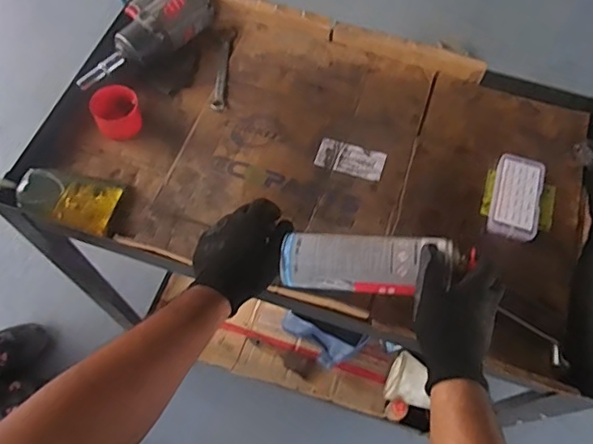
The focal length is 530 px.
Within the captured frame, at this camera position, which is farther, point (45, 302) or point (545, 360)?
point (45, 302)

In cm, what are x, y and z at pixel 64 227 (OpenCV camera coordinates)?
(-31.7, 0.7, 73.5)

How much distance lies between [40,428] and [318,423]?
1071 millimetres

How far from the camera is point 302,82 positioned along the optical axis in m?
0.85

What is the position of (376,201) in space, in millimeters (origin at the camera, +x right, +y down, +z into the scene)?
(116, -29, 757)

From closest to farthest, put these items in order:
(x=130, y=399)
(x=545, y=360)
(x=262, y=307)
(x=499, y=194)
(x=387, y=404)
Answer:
(x=130, y=399) < (x=545, y=360) < (x=499, y=194) < (x=387, y=404) < (x=262, y=307)

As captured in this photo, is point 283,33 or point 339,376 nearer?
point 283,33

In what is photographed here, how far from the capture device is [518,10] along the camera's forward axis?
7.459 feet

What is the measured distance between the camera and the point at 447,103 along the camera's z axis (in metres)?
0.83

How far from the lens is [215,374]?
1411mm

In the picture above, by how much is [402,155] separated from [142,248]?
39.7 centimetres

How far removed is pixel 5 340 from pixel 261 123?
1.07 metres

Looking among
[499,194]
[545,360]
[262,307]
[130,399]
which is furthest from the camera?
[262,307]

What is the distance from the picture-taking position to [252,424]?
139.9cm

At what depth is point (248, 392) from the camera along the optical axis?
1.41m

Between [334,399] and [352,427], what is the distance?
8.1 cm

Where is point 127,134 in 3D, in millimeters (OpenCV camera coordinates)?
(-253, -132, 798)

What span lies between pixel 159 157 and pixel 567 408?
66.8 centimetres

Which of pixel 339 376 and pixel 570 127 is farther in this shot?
pixel 339 376

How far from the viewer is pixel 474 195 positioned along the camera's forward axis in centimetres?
76.5

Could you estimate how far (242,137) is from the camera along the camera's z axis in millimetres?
805

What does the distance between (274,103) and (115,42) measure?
10.38 inches

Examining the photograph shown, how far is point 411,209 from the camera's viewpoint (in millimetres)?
751
